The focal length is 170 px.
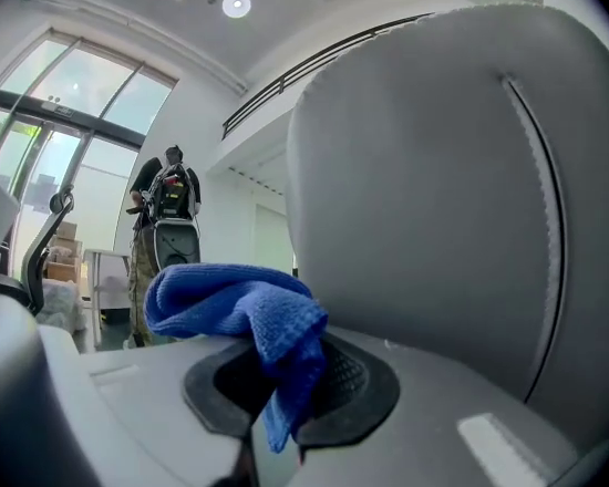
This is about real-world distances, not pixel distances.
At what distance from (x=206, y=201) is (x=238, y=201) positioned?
71.2cm

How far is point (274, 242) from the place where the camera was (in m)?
4.248

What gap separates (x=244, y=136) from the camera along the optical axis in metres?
2.011

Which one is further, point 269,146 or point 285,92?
point 269,146

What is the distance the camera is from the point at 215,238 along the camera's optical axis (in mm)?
2861

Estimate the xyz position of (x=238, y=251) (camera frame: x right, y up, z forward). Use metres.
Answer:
(-1.345, -0.172, 3.268)

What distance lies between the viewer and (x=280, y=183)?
11.982 ft

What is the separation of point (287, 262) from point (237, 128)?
3441 mm

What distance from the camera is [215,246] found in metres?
2.856

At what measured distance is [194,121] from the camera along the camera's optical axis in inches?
93.03

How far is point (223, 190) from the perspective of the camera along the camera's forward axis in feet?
9.772

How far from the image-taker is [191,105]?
2256 millimetres

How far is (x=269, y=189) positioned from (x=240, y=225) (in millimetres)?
1227

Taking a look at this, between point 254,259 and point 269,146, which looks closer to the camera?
point 269,146

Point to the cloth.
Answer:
[229,298]

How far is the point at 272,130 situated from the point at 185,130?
1.897m

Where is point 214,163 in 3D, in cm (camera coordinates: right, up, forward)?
(-151.9, 136.6, 245.3)
